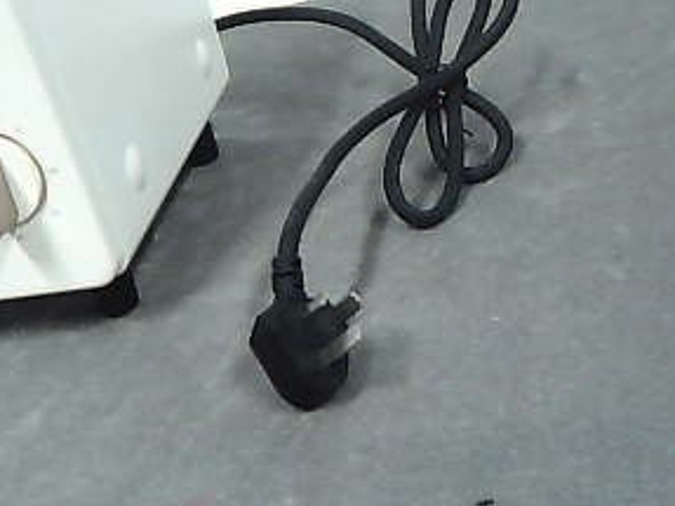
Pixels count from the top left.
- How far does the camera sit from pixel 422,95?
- 46.8 centimetres
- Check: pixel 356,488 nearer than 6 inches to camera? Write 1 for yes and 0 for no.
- 0
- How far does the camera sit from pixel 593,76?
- 54.3 centimetres
